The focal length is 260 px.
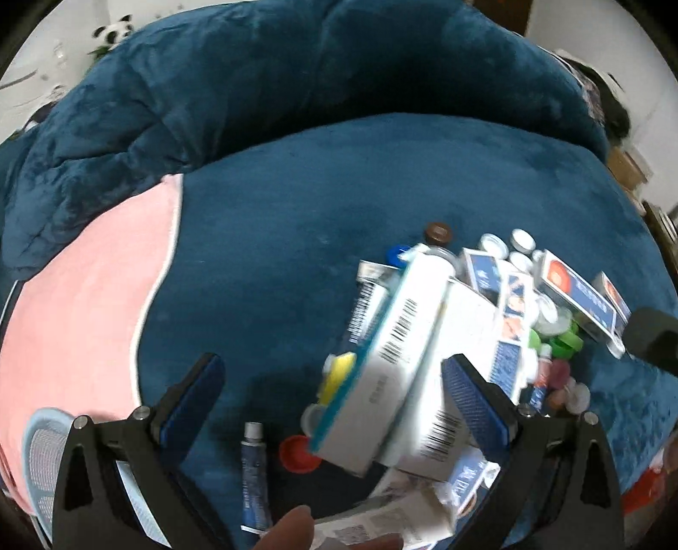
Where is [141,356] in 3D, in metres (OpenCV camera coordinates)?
(-0.175, 0.072, 0.178)

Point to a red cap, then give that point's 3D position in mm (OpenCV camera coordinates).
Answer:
(298, 454), at (-27, 119, 144)

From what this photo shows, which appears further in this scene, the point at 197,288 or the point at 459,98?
the point at 459,98

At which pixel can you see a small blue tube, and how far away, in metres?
(255, 475), 0.133 metres

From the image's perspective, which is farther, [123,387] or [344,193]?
[344,193]

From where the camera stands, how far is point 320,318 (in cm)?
19.9

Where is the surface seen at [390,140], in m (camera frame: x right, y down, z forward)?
(0.072, -0.187, 0.327)

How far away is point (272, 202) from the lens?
0.270 meters

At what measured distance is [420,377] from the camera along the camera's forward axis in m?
0.115

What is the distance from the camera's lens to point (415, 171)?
0.293 metres

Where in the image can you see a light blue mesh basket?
[43, 458]

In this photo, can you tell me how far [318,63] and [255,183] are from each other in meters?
0.186

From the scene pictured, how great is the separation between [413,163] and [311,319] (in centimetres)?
23.3

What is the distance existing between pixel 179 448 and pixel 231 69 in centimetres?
37.4

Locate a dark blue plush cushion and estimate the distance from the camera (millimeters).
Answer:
[296, 189], 279 millimeters

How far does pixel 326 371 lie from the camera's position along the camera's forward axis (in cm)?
17.4

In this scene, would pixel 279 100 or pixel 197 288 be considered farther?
pixel 279 100

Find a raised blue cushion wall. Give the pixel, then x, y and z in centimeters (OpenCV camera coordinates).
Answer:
[339, 60], at (0.0, -28.6, 26.6)

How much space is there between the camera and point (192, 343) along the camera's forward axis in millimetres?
188

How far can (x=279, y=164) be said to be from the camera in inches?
12.01

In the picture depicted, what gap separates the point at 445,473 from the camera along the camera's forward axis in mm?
96

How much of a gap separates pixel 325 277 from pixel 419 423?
141mm
